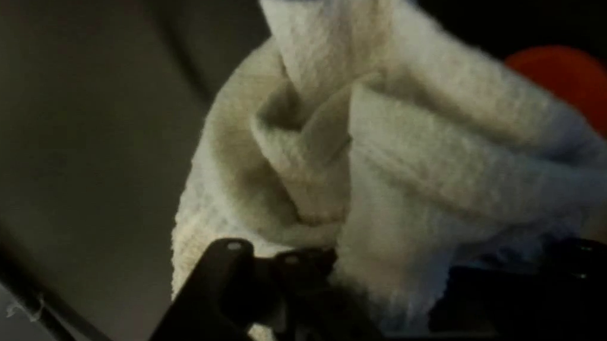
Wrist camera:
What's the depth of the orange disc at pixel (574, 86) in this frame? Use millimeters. I'd say 124 millimeters.
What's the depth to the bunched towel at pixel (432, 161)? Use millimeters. I'd estimate 111 millimeters.
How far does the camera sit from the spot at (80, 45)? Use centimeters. It's about 16.9 centimeters away.
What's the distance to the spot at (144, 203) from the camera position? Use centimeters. The spot at (144, 203) sits about 20.3 centimeters away.
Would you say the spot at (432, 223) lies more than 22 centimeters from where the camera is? No.
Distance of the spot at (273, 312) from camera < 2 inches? No.
